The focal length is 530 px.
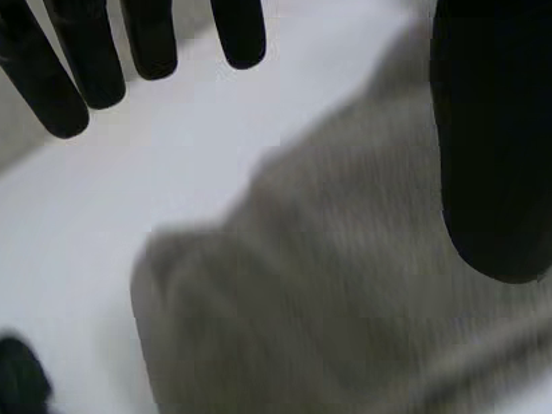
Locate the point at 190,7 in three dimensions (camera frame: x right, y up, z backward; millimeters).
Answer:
(-116, 272, -713)

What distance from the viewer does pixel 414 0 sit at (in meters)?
0.501

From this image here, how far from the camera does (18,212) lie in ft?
1.700

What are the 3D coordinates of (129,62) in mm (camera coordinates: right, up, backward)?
(-194, 192, -686)

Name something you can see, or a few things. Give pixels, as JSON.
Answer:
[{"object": "towel", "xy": [318, 343]}]

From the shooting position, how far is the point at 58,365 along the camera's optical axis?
1.020 ft

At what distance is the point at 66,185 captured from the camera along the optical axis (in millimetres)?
522

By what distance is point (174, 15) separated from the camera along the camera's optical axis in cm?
70.3

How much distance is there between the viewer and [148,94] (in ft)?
2.067

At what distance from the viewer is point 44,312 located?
0.358 metres

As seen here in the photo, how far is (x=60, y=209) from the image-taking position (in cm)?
48.3
